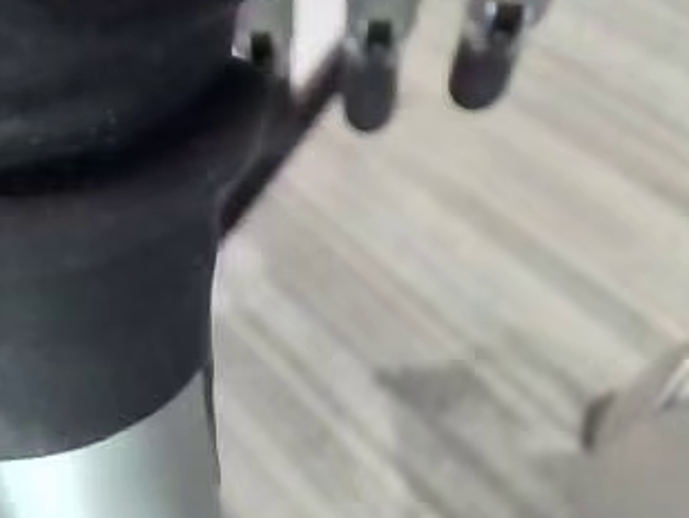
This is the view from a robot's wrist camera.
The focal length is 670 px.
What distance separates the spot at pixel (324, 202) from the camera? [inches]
27.1 in.

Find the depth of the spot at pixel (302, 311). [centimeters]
67.1 cm from the camera.

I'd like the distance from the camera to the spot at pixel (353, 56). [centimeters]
It's roughly 15.1 cm from the lens.

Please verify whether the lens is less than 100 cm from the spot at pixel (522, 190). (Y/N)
Y

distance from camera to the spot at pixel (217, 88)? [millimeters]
That's 69 mm.

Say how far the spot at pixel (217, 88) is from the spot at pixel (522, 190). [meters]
Approximately 0.587 m.

